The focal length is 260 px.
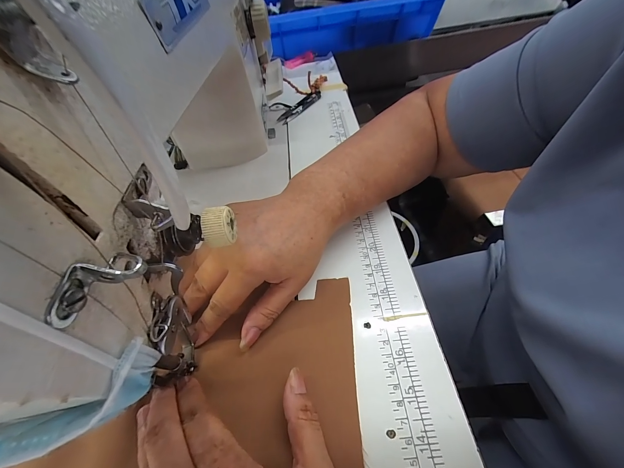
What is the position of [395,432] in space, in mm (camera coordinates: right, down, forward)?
(53, 127, 169)

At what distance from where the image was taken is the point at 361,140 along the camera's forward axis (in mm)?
274

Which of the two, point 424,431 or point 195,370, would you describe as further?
point 195,370

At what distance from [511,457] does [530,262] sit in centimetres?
27.1

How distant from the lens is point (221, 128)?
1.037 feet

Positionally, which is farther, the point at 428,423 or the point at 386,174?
the point at 386,174

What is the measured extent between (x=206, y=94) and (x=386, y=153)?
19.7 cm

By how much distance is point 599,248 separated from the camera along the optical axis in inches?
7.42

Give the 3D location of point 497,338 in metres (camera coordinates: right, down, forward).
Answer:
(0.230, 0.129, 0.327)

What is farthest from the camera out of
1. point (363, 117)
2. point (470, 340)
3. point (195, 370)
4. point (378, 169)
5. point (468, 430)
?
point (363, 117)

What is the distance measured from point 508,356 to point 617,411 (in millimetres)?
168

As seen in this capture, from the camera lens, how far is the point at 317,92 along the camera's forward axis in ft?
1.494

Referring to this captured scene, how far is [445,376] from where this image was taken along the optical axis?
0.607 ft

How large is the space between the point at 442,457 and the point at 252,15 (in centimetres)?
44.7

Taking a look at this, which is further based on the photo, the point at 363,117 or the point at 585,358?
the point at 363,117

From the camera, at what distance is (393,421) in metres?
0.173

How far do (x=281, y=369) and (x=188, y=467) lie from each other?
78 millimetres

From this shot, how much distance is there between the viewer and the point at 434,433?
0.547 feet

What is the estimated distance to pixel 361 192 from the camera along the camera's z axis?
24.4 cm

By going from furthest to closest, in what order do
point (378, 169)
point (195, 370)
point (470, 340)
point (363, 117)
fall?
1. point (363, 117)
2. point (470, 340)
3. point (378, 169)
4. point (195, 370)

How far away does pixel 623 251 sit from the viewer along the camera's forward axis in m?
0.178

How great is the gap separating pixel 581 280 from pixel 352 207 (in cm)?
17.5

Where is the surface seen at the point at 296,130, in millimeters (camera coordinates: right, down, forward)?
(-23, -159, 406)
